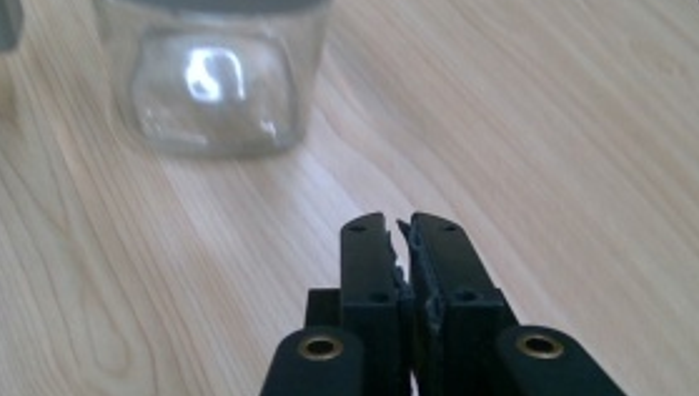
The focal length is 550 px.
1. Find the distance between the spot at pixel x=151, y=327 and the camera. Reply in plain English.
The estimated depth of the spot at pixel x=151, y=327 from the camera is 0.170 metres.
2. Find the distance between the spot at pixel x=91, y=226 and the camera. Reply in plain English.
The estimated depth of the spot at pixel x=91, y=226 from the camera is 0.184 metres.
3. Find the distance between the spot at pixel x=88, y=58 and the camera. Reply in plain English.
The estimated depth of the spot at pixel x=88, y=58 from the camera is 0.223 metres.
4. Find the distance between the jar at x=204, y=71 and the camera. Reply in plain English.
The estimated depth of the jar at x=204, y=71 from the camera is 0.224 metres.
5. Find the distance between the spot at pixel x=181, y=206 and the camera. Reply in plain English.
The estimated depth of the spot at pixel x=181, y=206 from the camera is 0.194 metres.
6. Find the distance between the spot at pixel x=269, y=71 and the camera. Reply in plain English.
The estimated depth of the spot at pixel x=269, y=71 from the camera is 0.234 metres.
